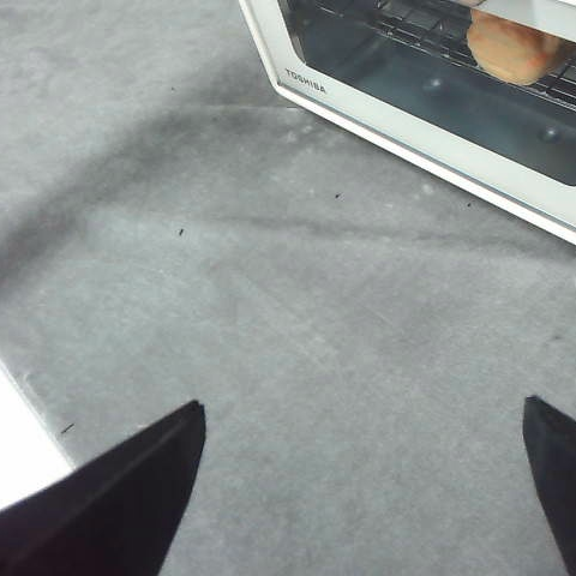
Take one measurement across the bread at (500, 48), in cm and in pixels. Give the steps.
Actual size ≈ 5.0 cm
Edge pixels: (467, 37), (556, 67)
Size in the image = √((556 - 467)² + (67 - 37)²) = 94 px
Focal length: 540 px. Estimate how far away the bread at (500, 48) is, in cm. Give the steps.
Depth = focal length × actual size / size in the image = 540 × 5.0 / 94 = 28.7 cm
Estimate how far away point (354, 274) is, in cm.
37.9
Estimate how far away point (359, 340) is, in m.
0.35
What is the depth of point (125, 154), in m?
0.48
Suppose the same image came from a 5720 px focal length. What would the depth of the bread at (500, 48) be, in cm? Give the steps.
Depth = focal length × actual size / size in the image = 5720 × 5.0 / 94 = 304.3 cm
